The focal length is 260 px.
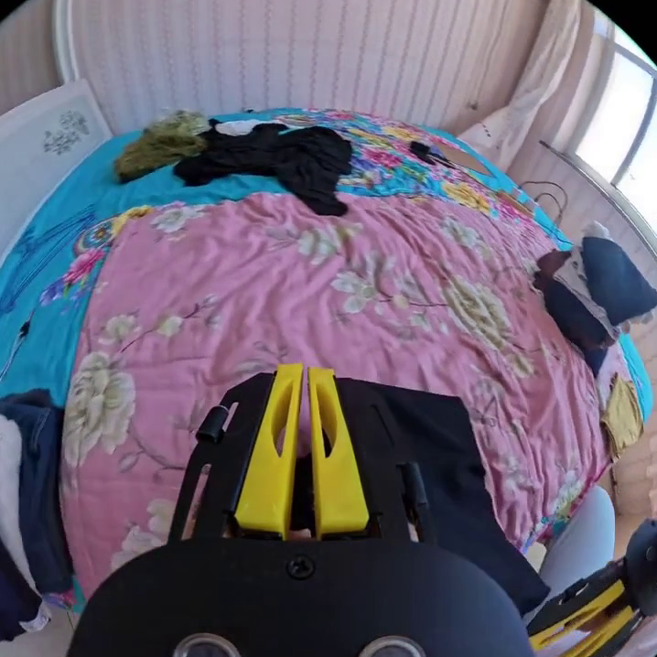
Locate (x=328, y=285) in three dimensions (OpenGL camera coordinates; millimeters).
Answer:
(-1, 86, -519)

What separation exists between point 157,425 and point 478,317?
67.0cm

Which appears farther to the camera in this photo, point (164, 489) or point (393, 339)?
point (393, 339)

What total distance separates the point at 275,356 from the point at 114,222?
0.693m

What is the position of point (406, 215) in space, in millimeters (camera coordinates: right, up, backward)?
(228, 333, -708)

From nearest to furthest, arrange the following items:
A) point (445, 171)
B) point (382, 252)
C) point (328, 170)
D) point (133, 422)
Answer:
1. point (133, 422)
2. point (382, 252)
3. point (328, 170)
4. point (445, 171)

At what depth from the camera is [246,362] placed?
391 mm

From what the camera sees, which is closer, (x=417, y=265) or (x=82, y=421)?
(x=82, y=421)

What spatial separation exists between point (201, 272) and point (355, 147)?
94.6 centimetres

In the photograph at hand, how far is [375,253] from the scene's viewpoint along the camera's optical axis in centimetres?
58.8

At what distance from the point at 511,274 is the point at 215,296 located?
0.787 m

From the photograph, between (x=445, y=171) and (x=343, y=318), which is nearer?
(x=343, y=318)

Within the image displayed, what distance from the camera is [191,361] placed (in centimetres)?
38.6

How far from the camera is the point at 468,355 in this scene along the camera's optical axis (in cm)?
48.8

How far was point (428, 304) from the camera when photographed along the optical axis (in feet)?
1.798

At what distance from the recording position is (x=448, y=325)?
52.8 cm

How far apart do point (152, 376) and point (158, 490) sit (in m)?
0.184

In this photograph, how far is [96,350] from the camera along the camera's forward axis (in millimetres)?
363

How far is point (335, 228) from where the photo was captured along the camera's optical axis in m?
0.614

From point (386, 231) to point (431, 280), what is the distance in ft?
0.552

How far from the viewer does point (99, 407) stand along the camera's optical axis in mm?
307

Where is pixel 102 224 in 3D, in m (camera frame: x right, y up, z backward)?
(-0.690, 0.355, -0.583)

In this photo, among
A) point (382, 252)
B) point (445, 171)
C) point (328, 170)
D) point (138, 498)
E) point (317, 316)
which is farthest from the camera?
point (445, 171)
